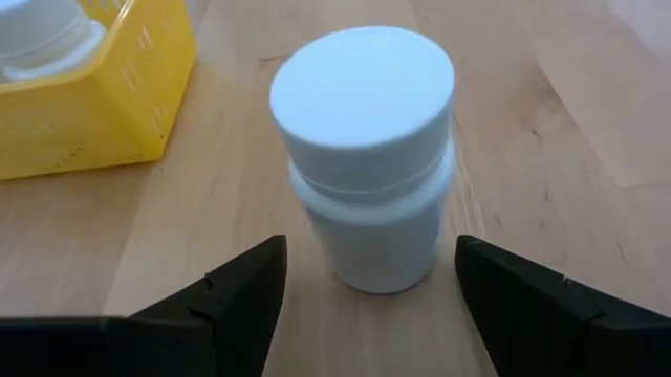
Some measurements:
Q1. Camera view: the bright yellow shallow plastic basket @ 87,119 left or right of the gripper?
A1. Left

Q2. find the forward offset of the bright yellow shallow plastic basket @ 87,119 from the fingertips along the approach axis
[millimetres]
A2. 36 millimetres

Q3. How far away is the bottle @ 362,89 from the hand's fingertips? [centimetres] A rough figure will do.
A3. 6 centimetres

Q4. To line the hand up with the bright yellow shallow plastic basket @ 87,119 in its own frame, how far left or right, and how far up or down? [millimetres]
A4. 108 millimetres to the left and 36 millimetres up

